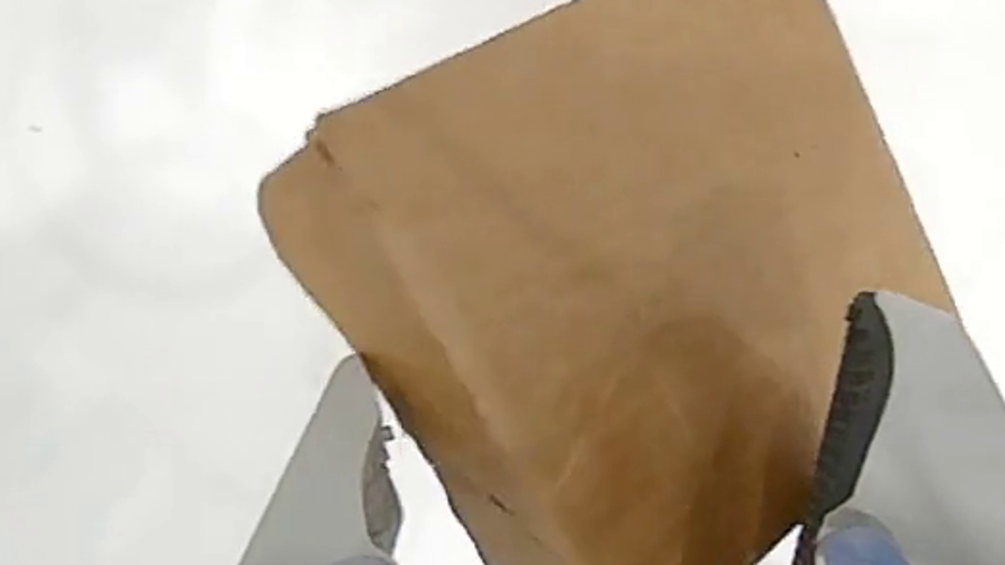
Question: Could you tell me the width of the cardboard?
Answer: 80 millimeters

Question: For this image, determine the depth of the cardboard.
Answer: 113 millimeters

